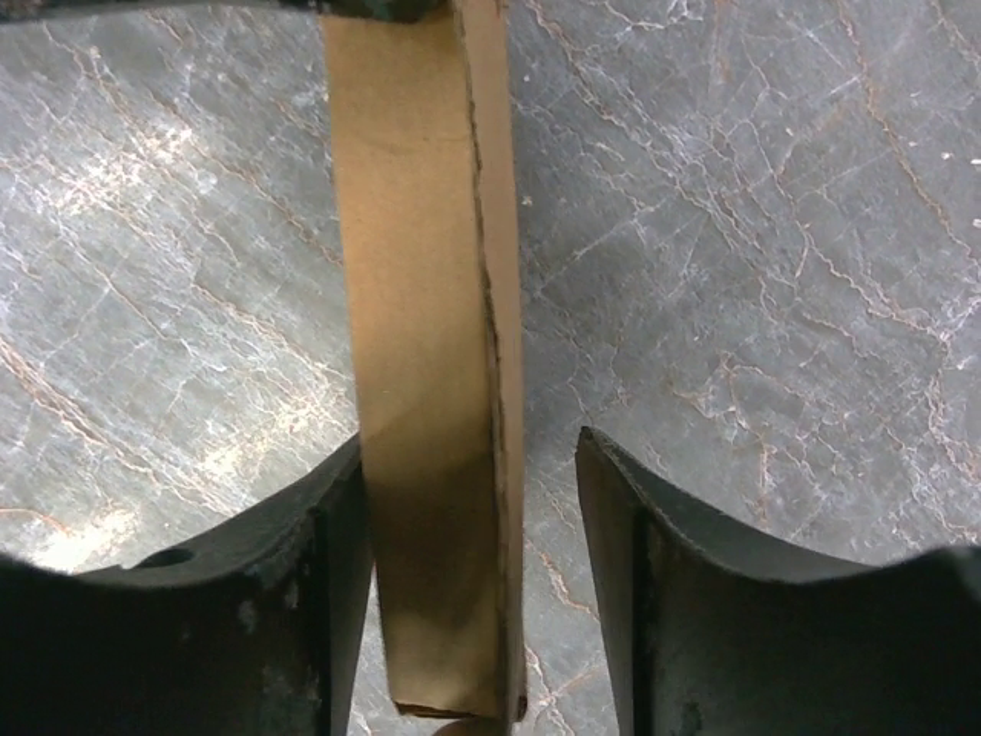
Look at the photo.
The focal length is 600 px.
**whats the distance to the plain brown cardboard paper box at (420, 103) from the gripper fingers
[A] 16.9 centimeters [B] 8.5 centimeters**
B

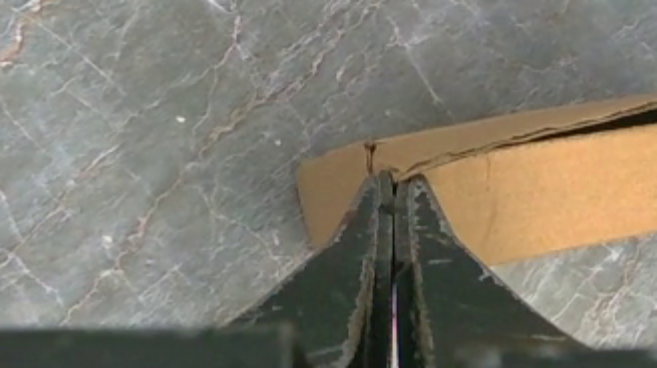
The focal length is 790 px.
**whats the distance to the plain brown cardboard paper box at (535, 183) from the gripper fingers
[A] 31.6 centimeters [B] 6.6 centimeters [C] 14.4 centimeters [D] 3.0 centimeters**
D

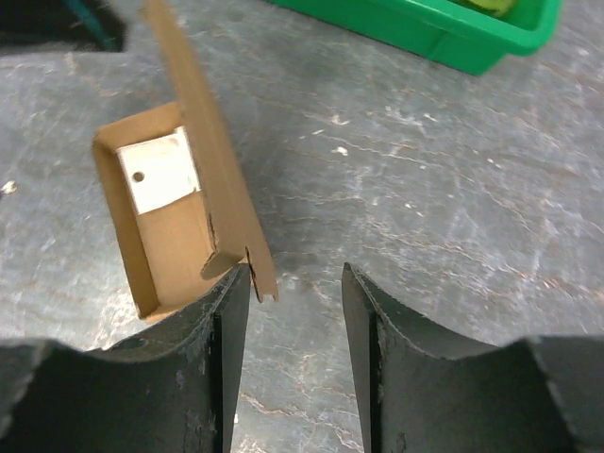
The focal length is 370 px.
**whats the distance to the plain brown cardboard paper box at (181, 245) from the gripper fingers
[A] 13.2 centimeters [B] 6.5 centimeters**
A

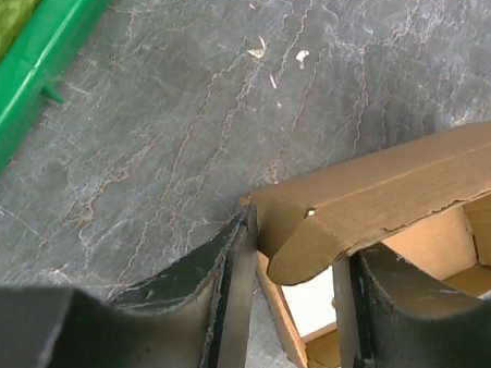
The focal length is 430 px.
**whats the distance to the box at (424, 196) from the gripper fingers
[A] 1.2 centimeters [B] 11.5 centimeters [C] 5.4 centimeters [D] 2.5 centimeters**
C

